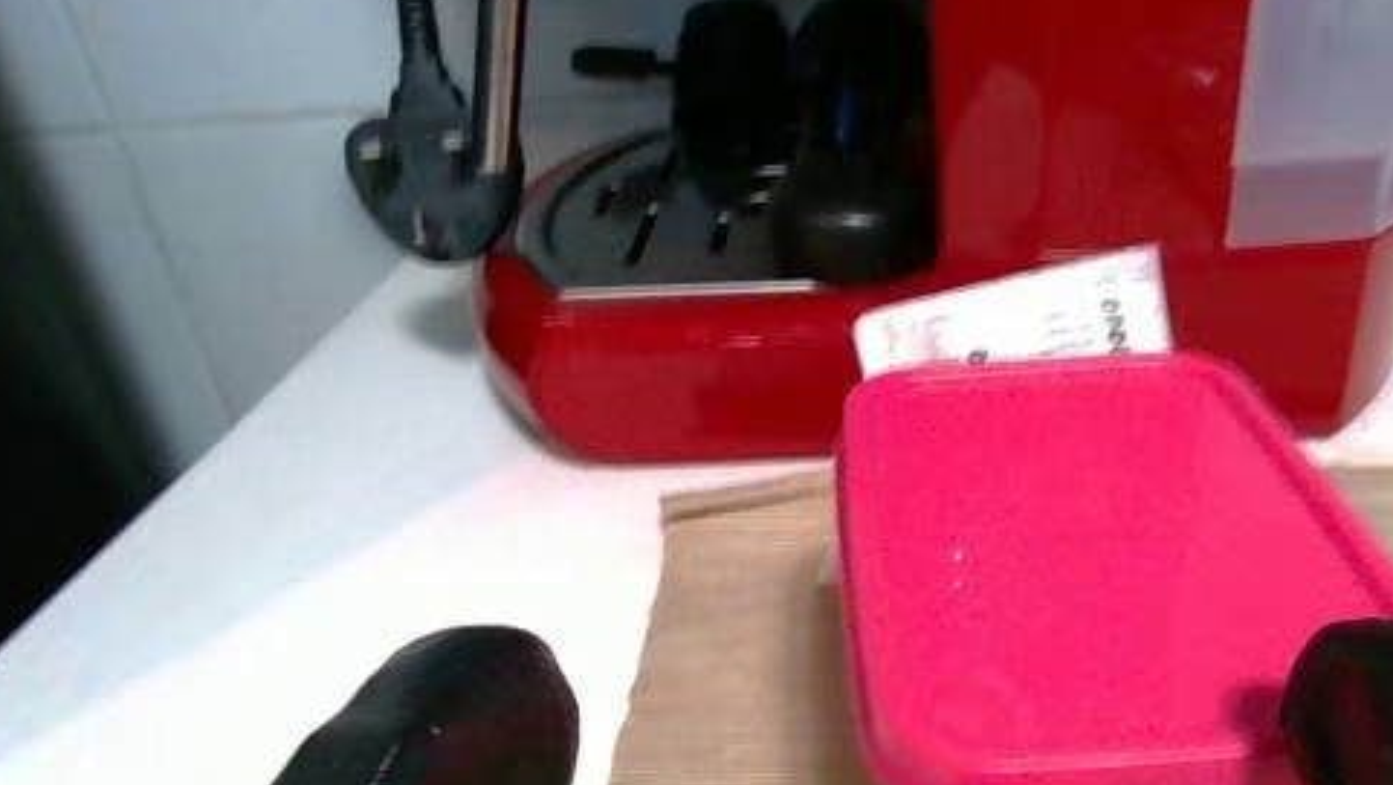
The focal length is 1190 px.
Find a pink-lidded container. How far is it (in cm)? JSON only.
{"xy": [1096, 551], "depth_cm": 14.4}
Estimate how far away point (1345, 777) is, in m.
0.09
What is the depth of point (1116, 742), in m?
0.12
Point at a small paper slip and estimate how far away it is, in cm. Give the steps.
Pixel: (1096, 305)
Endpoints: (856, 323), (1162, 298)
Apparent size = sqrt((1162 - 856)**2 + (323 - 298)**2) = 307 px
Actual size ~ 7.0 cm
Depth = focal length * actual size / apparent size = 1190 * 7.0 / 307 = 27.1 cm
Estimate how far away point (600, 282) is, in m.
0.30
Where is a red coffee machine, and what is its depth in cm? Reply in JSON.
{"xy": [1194, 42], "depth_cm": 24.5}
